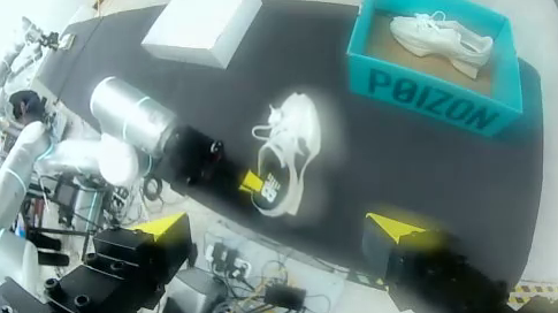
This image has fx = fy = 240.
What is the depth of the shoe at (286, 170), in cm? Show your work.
Actual span ≈ 25.6 cm
Edges: (286, 100), (286, 212)
Span in the image = 212 - 100 = 112 px
Depth = focal length · actual span / span in the image = 240 · 25.6 / 112 = 54.9 cm
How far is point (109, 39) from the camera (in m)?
1.098
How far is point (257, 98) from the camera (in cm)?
65.8
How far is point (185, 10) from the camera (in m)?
0.757
